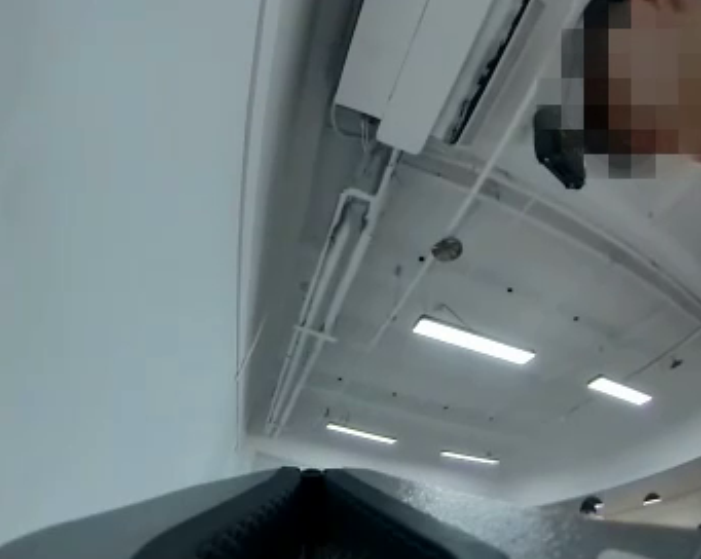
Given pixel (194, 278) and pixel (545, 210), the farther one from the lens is pixel (545, 210).
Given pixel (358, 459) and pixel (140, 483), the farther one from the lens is pixel (358, 459).
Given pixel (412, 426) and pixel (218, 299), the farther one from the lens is pixel (412, 426).
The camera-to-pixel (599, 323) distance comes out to 11.3 ft.
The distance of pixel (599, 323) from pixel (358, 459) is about 15.1 ft.
